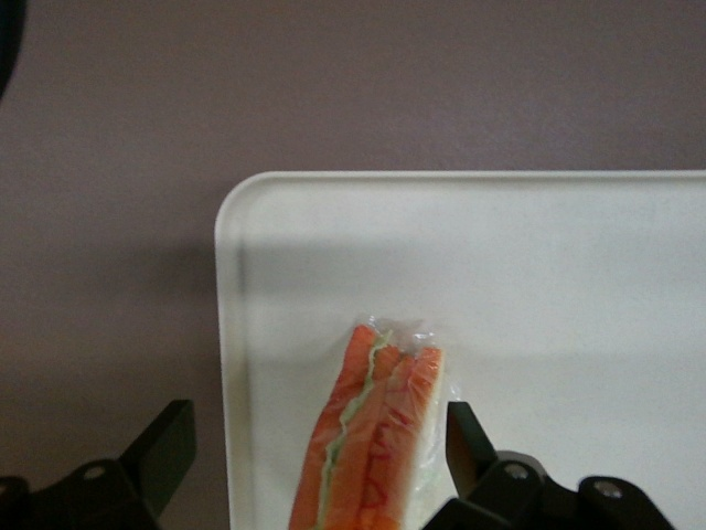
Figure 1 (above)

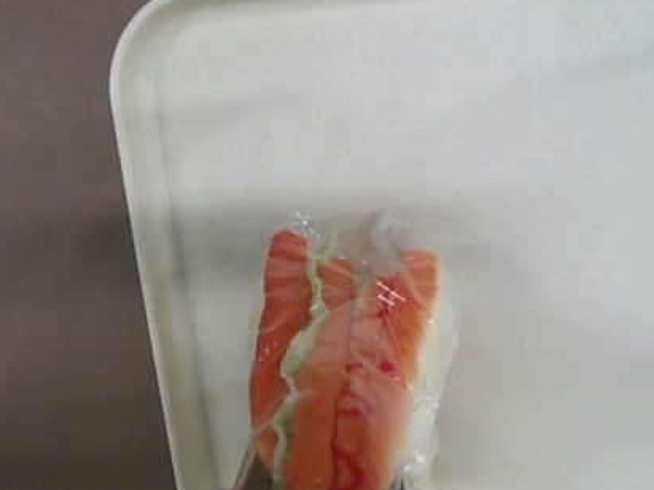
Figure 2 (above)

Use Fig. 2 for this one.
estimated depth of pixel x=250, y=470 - 13.4 cm
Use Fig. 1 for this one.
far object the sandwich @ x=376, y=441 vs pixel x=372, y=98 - pixel x=372, y=98
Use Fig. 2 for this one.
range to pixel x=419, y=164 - 21.2 cm
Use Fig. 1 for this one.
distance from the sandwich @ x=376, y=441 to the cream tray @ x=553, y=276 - 13.3 cm
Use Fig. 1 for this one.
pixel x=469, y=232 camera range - 23.2 cm
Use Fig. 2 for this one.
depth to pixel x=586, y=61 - 19.8 cm
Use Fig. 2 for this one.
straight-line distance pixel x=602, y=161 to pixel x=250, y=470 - 15.1 cm
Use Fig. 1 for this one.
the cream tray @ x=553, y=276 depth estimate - 23.3 cm
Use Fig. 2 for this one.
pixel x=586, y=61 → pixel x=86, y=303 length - 19.9 cm
